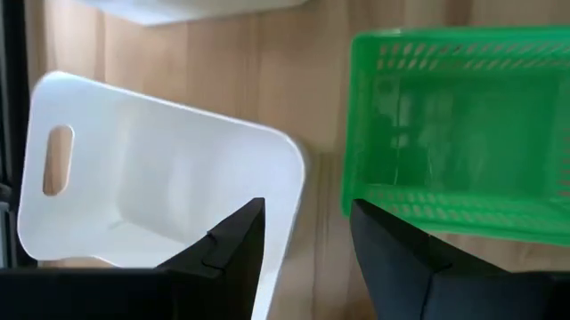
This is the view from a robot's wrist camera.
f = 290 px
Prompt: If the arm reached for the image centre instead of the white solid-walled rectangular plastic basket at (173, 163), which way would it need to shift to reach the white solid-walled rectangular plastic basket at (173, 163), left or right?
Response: Left.

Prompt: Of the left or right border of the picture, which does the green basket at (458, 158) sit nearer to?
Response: Right.

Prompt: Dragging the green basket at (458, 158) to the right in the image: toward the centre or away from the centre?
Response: Away from the centre.

